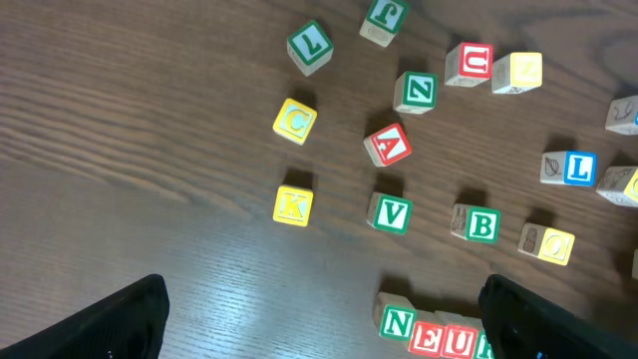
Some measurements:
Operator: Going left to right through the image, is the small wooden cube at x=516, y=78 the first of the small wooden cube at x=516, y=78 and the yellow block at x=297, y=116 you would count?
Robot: No
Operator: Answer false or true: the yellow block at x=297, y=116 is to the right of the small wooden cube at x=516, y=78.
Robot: False
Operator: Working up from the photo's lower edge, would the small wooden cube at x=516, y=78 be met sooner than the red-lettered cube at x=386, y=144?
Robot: No
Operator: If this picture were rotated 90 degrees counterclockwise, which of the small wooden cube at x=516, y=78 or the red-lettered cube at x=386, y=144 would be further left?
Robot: The small wooden cube
